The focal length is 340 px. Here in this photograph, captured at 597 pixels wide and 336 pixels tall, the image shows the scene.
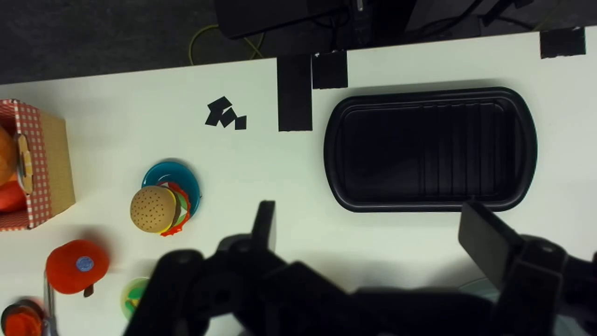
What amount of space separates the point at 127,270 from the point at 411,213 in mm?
455

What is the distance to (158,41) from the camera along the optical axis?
1345 mm

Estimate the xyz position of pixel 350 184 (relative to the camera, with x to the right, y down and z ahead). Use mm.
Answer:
(69, 21, 469)

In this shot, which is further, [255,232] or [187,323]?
[255,232]

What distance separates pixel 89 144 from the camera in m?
0.549

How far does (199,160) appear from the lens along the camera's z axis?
1.693ft

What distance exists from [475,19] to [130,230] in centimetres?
117.9

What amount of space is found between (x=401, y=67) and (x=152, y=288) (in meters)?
0.428

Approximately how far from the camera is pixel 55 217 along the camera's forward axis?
574 millimetres

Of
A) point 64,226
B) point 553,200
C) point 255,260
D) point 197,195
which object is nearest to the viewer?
point 255,260

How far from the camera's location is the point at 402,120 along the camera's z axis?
45.3 centimetres

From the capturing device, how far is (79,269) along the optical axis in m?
0.505

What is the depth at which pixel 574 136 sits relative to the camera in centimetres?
41.8

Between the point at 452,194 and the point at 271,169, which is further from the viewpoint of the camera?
the point at 271,169

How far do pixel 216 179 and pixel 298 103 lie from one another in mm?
167

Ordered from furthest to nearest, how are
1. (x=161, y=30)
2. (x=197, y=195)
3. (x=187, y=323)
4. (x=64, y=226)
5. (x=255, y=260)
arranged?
(x=161, y=30) > (x=64, y=226) > (x=197, y=195) > (x=255, y=260) > (x=187, y=323)

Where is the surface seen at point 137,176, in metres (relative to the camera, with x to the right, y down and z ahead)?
(-0.255, 0.013, 0.538)

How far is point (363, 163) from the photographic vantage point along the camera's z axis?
1.531ft

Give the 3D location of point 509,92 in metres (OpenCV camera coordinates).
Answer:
(0.248, -0.090, 0.406)

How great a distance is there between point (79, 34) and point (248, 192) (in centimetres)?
135.5

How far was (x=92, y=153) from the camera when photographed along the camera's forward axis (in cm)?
55.0

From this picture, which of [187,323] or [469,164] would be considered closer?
[187,323]

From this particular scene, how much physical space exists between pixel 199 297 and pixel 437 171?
1.333 feet
